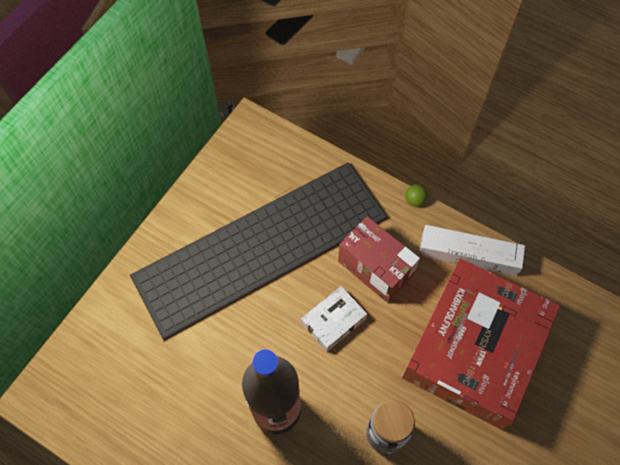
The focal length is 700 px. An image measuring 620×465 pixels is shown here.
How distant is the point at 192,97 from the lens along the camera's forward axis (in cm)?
134.6

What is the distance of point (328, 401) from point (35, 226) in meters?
0.539

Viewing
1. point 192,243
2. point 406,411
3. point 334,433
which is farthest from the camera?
point 192,243

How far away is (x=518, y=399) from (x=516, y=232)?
1.299 meters

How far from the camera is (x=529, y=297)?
1.099 m

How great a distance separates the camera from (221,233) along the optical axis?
47.40 inches

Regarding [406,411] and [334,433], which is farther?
[334,433]

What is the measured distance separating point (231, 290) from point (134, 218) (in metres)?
0.336

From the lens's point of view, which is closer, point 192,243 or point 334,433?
point 334,433

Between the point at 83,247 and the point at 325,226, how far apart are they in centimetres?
44.2

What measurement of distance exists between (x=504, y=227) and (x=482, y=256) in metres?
1.152

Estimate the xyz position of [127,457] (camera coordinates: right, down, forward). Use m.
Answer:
(-0.278, 0.342, 1.066)

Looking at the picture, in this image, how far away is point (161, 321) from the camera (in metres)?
1.142

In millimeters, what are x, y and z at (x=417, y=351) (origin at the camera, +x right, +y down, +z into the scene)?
(165, 182, 1063)

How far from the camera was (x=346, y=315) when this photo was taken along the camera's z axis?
1130 millimetres

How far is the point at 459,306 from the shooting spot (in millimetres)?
1093

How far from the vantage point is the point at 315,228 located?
47.56 inches

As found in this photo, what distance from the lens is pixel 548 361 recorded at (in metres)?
1.126

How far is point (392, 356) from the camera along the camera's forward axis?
1130 mm

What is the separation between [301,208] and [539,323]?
440 millimetres

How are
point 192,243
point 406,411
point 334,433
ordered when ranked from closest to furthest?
1. point 406,411
2. point 334,433
3. point 192,243

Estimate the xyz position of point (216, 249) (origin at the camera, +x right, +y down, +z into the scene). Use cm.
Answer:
(-16.0, 2.9, 119.2)
